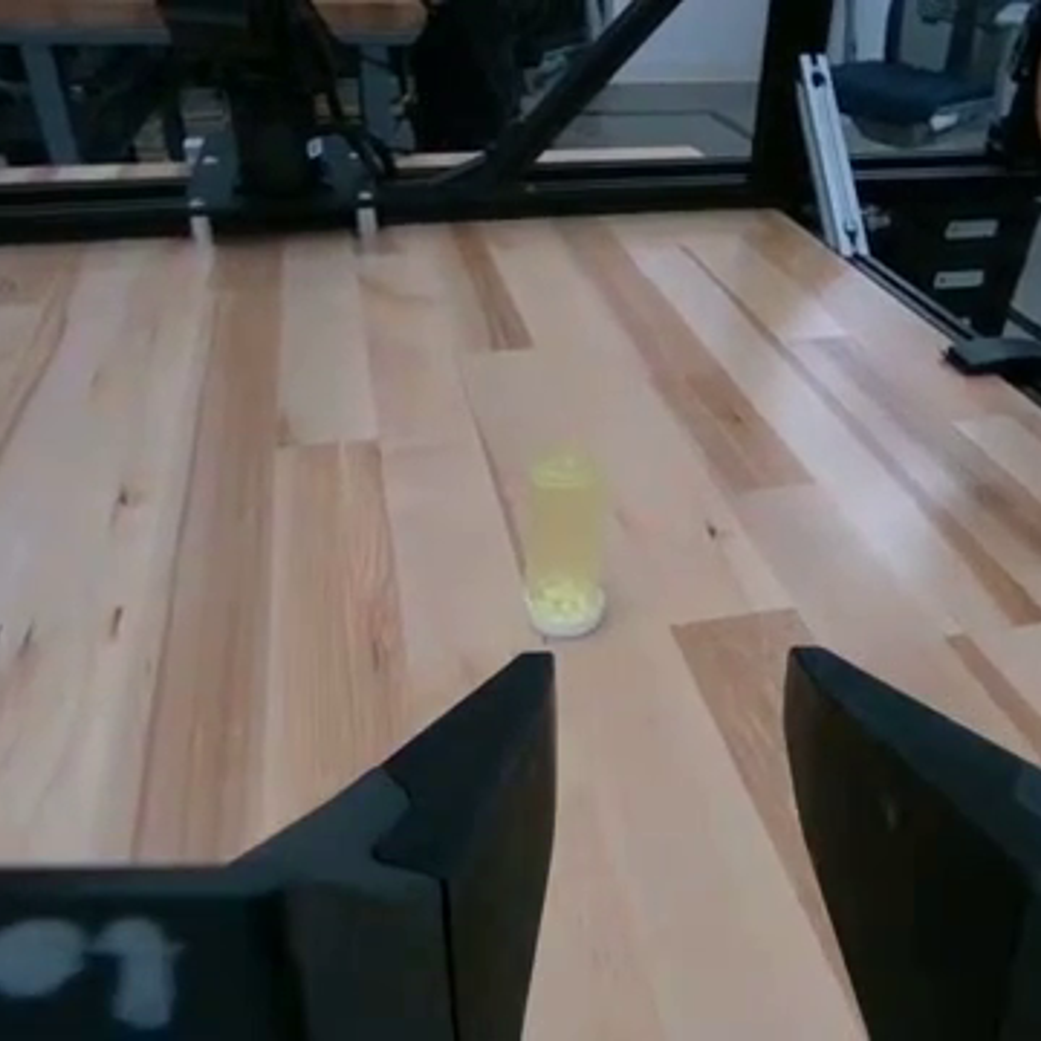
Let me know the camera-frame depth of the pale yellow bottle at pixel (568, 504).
About 28.3 cm
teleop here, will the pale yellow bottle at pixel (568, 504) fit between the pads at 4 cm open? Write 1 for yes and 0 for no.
1
